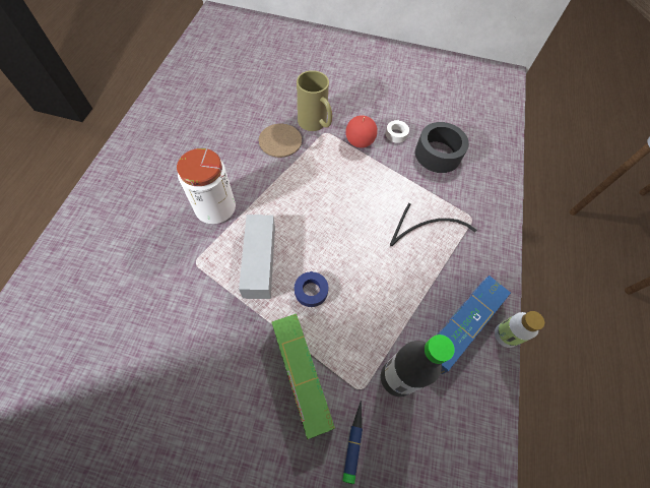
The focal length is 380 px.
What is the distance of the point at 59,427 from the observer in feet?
1.917

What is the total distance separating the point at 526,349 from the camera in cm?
138.2

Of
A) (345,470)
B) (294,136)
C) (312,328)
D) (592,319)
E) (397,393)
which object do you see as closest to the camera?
(345,470)

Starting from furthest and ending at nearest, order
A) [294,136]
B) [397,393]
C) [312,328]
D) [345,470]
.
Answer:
[294,136] → [312,328] → [397,393] → [345,470]

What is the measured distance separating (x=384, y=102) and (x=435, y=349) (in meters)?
0.692

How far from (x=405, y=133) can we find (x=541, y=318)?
485 mm

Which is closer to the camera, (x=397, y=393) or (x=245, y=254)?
(x=397, y=393)

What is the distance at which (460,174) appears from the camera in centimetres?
84.7

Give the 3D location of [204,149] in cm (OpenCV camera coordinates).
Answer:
(-21.2, -16.6, 67.0)

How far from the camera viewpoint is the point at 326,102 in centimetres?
80.0

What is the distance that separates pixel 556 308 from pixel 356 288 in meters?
1.129

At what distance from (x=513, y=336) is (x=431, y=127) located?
18.45 inches

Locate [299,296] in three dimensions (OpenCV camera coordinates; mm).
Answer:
(-46, 93, 677)

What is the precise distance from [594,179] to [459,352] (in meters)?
1.601

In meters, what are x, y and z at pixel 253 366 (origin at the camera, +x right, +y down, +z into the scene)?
(-0.120, 0.206, 0.639)

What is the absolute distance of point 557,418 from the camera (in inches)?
50.33

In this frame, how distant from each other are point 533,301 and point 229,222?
1251 millimetres

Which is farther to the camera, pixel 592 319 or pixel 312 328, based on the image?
pixel 592 319

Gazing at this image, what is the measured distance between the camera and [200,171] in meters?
0.648

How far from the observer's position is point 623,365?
1.370 meters

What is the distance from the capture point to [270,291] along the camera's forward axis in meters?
0.687

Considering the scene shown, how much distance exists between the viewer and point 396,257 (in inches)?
29.21
